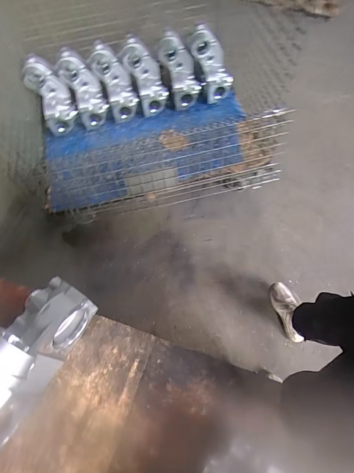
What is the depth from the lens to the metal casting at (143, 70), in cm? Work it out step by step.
Edges: (128, 35), (160, 112)
Real span parallel to the image plane ≈ 45.3 cm
Span in the image = √((160 - 128)² + (112 - 35)²) = 83 px
Focal length ≈ 300 px
Depth = focal length · real span / span in the image = 300 · 45.3 / 83 = 163.7 cm
